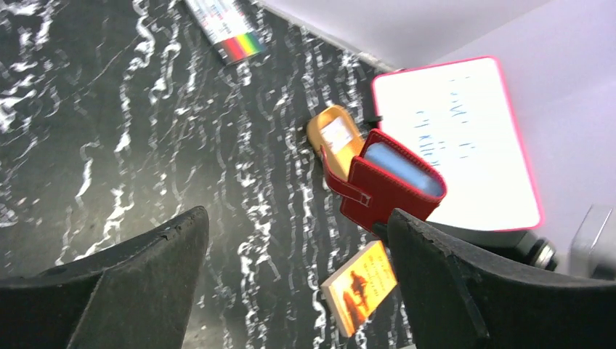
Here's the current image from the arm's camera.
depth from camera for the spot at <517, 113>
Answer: ~72.3 centimeters
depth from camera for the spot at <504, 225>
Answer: ~66.6 centimeters
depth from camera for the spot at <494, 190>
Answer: ~68.7 centimeters
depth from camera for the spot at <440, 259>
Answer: ~9.3 centimeters
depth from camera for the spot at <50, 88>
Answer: ~38.6 centimeters
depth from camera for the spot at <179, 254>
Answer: ~11.4 centimeters
